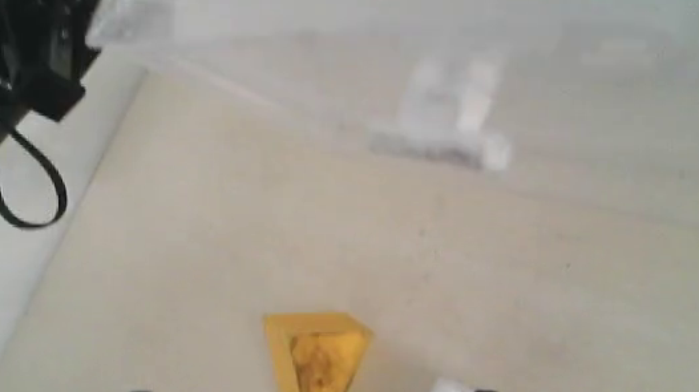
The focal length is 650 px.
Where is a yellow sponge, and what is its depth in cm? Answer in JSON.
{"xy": [316, 347], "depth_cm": 33.5}
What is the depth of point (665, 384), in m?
0.216
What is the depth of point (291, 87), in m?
0.541
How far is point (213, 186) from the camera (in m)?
0.587
